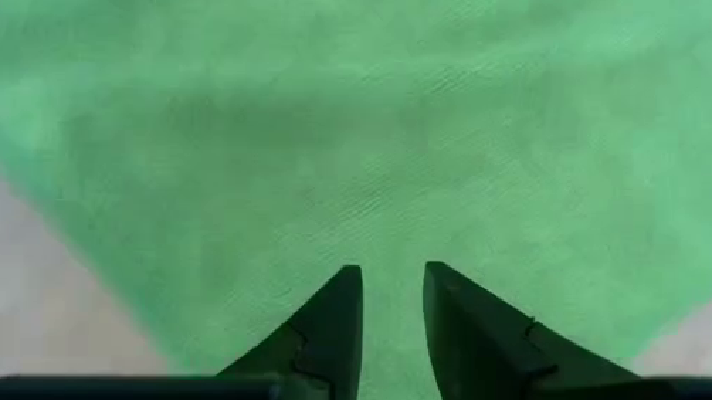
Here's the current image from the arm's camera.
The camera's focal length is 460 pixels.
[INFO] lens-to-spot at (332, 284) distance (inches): 3.7
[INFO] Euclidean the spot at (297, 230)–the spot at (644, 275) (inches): 5.6
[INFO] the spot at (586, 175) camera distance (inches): 7.2
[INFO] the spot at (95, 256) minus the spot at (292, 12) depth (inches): -1.1
